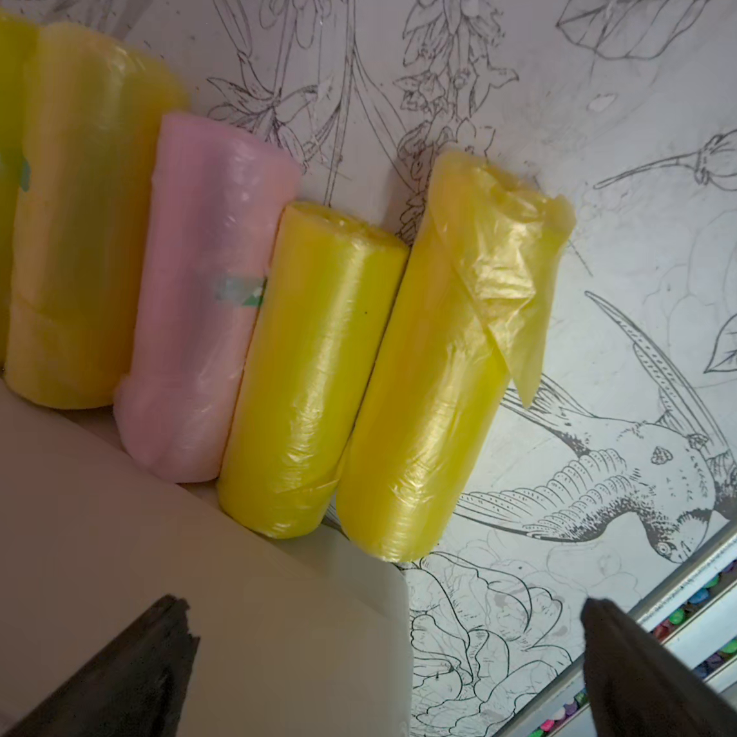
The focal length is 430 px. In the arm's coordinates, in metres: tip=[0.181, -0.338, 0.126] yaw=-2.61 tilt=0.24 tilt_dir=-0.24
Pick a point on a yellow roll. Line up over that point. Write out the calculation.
Yellow roll: pixel (470, 315)
Going straight down, the gripper lands at: (421, 463)
Error right in the picture ≈ 0.015 m
Error up in the picture ≈ 0.053 m
Picture right, in the arm's axes = (cos(yaw), sin(yaw)) = (cos(-2.61), sin(-2.61)) = (-0.862, -0.507)
Picture up, in the arm's axes = (-sin(yaw), cos(yaw)) = (0.507, -0.862)
Move = error right · picture right + error up · picture up = 0.015 · (-0.862, -0.507) + 0.053 · (0.507, -0.862) = (0.014, -0.053) m
Goal = tip + move = (0.181, -0.338) + (0.014, -0.053) = (0.195, -0.391) m
Length of the move = √(0.014² + (-0.053)²) = 0.055 m
Lined up before the move (within 0.02 m)? 0.055 ≥ 0.02, so no
